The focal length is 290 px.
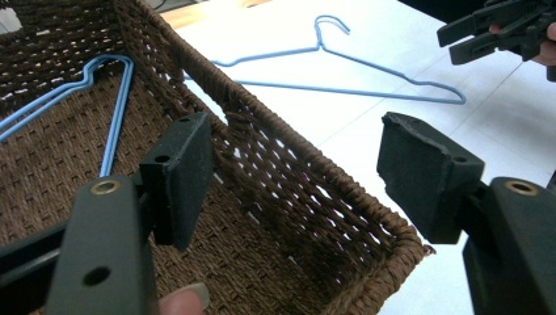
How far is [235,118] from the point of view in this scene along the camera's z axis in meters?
0.207

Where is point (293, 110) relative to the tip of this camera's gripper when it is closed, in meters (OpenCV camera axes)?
(0.014, -0.053, 0.243)

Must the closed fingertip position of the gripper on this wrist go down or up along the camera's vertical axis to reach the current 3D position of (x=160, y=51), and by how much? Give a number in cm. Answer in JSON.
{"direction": "up", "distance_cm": 9.4}

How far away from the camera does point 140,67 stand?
0.336m

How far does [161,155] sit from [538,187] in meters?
0.100

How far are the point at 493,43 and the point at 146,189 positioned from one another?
1.218ft

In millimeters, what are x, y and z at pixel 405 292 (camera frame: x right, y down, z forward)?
(104, 109, 230)

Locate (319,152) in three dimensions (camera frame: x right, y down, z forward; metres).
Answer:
(0.023, -0.003, 0.159)

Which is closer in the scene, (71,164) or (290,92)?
(71,164)

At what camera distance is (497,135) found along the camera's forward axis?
0.360 metres

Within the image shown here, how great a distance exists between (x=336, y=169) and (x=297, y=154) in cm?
2.8

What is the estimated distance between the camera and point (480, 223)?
0.238 feet

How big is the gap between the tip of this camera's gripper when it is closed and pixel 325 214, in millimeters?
79

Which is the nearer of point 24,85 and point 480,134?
point 24,85

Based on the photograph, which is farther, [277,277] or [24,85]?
[24,85]

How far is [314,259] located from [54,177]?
0.794 ft

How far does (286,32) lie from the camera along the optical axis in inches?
18.40

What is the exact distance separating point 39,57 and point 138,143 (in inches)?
5.72

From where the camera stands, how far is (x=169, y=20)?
1.597 feet

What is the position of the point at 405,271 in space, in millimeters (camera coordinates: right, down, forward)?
(54, 48, 119)

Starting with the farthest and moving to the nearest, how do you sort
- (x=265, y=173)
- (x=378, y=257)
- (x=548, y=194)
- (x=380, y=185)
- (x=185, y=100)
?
(x=380, y=185) > (x=185, y=100) > (x=265, y=173) > (x=378, y=257) > (x=548, y=194)

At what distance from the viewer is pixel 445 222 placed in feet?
0.272

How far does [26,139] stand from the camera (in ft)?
0.915

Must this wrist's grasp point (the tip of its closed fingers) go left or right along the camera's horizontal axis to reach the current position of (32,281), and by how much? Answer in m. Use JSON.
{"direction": "left", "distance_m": 0.059}

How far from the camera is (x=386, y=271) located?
11.8 cm

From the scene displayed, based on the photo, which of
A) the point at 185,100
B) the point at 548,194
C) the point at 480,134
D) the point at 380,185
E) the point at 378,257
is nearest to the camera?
the point at 548,194

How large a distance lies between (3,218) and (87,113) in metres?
0.126
